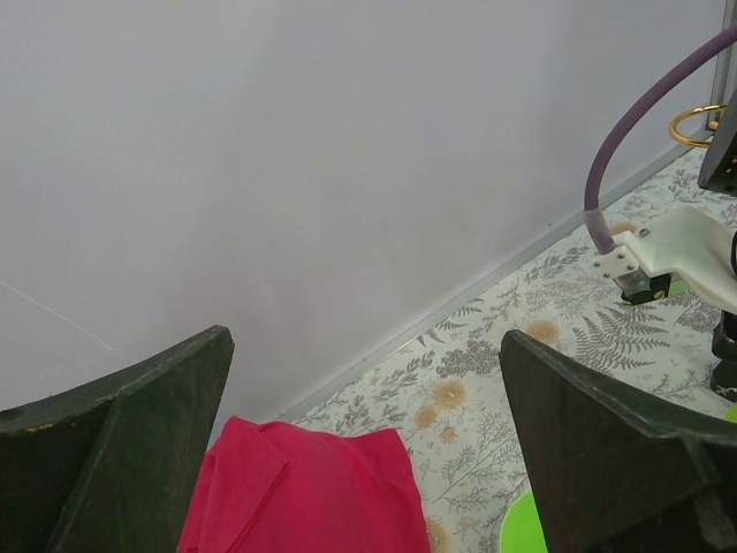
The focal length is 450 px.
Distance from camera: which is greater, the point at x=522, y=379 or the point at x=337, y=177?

The point at x=337, y=177.

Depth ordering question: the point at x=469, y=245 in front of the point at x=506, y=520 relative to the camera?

Nope.

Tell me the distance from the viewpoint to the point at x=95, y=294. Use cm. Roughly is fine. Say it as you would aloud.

Forty-five centimetres.

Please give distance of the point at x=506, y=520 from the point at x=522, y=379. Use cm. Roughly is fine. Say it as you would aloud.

Twenty-two centimetres.

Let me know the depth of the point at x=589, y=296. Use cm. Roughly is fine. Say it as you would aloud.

Sixty centimetres.

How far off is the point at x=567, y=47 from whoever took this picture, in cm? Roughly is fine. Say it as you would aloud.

Fifty-six centimetres.

